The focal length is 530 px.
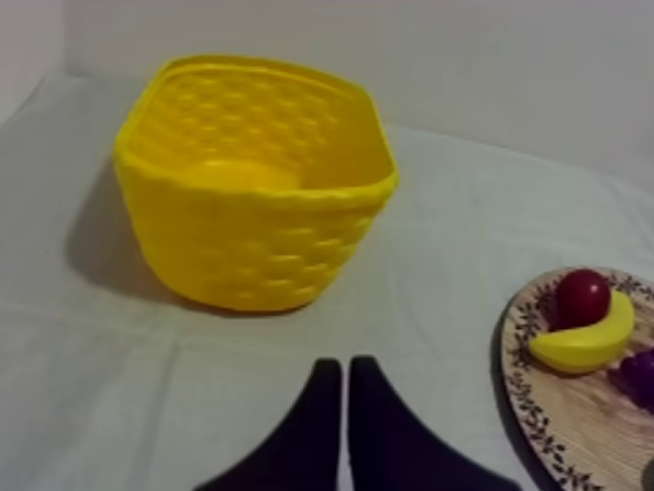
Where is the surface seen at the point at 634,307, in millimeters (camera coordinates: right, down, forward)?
(311, 62, 471)

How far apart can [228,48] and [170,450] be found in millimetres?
520

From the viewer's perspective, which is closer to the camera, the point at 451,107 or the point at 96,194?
the point at 96,194

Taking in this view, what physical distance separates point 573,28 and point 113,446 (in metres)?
0.690

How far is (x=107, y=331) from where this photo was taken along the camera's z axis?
0.344 meters

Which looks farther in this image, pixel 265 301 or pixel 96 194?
pixel 96 194

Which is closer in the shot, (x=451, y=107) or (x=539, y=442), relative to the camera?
(x=539, y=442)

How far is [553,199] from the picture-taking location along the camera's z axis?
2.059 ft

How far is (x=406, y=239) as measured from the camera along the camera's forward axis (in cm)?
49.9

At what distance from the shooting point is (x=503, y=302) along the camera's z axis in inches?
17.76

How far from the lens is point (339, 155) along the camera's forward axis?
0.484 meters

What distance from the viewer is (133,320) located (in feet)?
1.171

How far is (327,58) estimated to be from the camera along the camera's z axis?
65.1 centimetres

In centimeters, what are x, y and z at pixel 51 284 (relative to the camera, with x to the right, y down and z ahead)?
(-21.0, 2.9, 36.5)

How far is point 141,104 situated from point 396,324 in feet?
0.851

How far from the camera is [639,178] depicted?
0.724 metres

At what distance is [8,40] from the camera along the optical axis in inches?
19.66

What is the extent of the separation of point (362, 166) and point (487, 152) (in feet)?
1.125

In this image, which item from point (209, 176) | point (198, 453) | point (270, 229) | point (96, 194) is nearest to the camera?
point (198, 453)

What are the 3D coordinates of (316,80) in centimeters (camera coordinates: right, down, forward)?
(-1.1, -15.7, 48.8)

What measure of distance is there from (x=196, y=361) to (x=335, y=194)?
14.4 centimetres

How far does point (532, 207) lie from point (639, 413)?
0.297 metres

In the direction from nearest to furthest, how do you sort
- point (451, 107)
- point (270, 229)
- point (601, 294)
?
point (270, 229) → point (601, 294) → point (451, 107)
